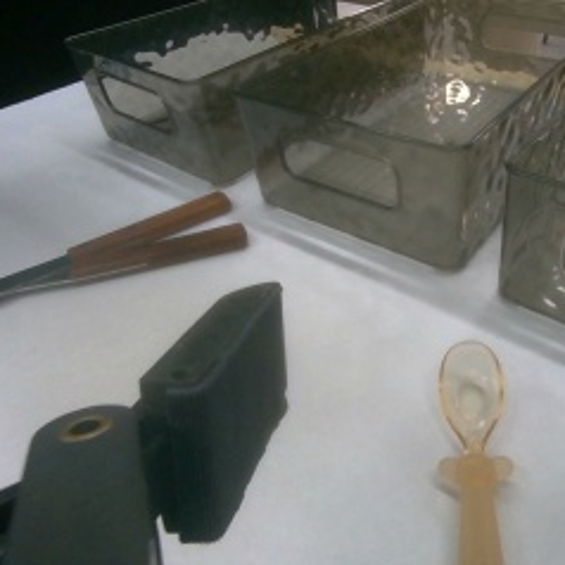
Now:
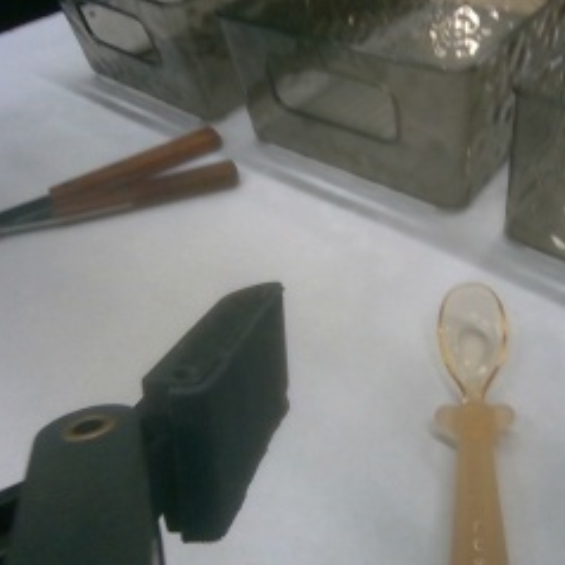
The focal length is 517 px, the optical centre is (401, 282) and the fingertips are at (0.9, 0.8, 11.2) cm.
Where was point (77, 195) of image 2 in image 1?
[94, 255]
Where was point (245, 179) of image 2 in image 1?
[254, 240]
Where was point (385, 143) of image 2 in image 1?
[387, 209]
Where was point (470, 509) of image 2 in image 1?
[474, 557]
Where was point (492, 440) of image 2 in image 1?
[493, 490]
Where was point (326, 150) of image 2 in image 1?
[330, 215]
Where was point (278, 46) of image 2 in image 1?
[289, 121]
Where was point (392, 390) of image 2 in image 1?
[397, 443]
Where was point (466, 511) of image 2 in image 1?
[470, 559]
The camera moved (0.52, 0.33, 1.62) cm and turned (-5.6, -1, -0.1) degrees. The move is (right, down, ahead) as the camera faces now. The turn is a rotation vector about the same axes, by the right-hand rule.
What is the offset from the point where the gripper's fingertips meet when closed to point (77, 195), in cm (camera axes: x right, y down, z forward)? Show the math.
In image 1: (94, 255)
Lens distortion: small
Without the rotation = (94, 255) rotated by (5.6, 1, 0.1) degrees = (103, 204)
Disparity in x = 103 - 77 = 26 px
Pixels from centre = 103 - 401 = -298 px
Depth = (focal length * move right - pixels from centre * move ahead) / disparity = (517 * 0.52 - (-298) * 1.62) / 26 = (268.84 - (-482.76)) / 26 = 751.6 / 26 = 28.9 cm
Right of the camera ≈ -18.3 cm
Down from the camera ≈ -4.9 cm
From the fingertips = (right, down, depth) - fingertips = (-18.3, -4.9, 28.9) - (0.9, 0.8, 11.2) = (-19.2, -5.7, 17.7) cm
Between the fingers? no
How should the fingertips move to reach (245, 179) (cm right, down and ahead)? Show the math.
In image 1: (254, 240)
Lens distortion: small
Without the rotation = (254, 240) rotated by (5.6, 1, 0.1) degrees = (262, 189)
Disparity in x = 262 - 245 = 17 px
Pixels from centre = 262 - 401 = -139 px
Depth = (focal length * move right - pixels from centre * move ahead) / disparity = (517 * 0.52 - (-139) * 1.62) / 17 = (268.84 - (-225.18)) / 17 = 494.02 / 17 = 29.1 cm
Right of the camera = (x - centre x) * depth / focal length = (245 - 401) * 29.1 / 517 = -8.8 cm
Down from the camera = (y - centre y) * depth / focal length = (179 - 282) * 29.1 / 517 = -5.8 cm
From the fingertips = (right, down, depth) - fingertips = (-8.8, -5.8, 29.1) - (0.9, 0.8, 11.2) = (-9.7, -6.6, 17.9) cm
Between the fingers? no
